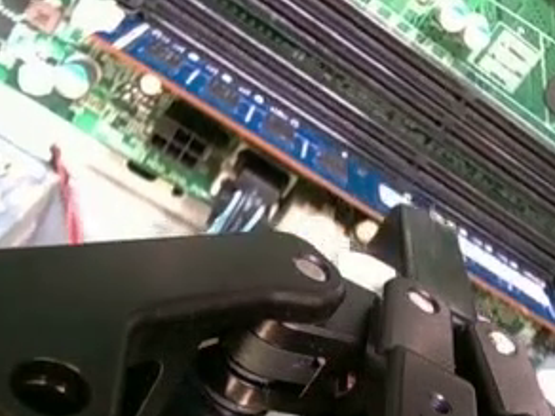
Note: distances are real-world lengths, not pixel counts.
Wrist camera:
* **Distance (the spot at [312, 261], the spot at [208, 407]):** 30 mm
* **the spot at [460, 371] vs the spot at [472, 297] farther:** the spot at [472, 297]
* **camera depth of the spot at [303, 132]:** 186 mm
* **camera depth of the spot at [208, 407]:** 104 mm
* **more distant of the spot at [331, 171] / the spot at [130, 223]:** the spot at [130, 223]
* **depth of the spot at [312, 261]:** 121 mm
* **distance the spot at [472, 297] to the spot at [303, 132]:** 66 mm
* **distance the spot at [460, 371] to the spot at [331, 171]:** 72 mm
